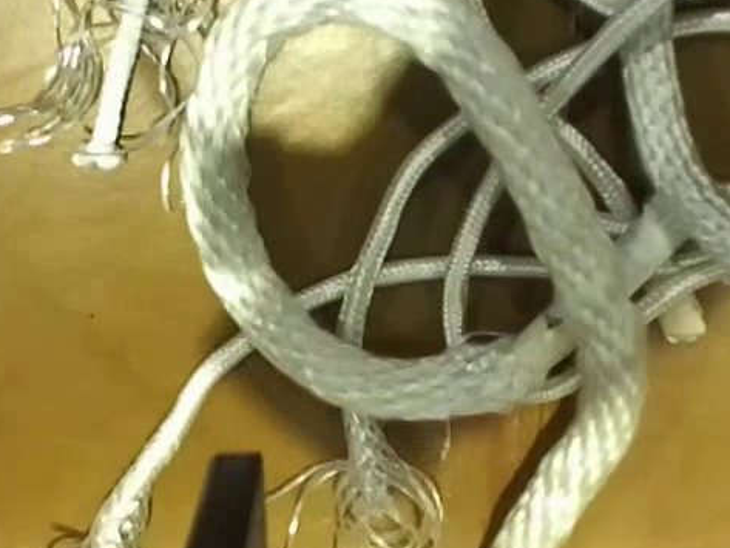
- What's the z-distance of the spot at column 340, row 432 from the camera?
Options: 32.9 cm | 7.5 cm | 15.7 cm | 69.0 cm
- 32.9 cm
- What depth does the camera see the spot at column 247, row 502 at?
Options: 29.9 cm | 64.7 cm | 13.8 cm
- 13.8 cm
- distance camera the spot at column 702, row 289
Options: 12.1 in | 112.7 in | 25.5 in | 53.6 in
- 12.1 in
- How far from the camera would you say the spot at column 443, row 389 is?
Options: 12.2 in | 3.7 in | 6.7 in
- 12.2 in
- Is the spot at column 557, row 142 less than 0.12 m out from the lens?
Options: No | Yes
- No
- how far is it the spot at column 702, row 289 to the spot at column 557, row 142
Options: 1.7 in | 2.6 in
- 2.6 in
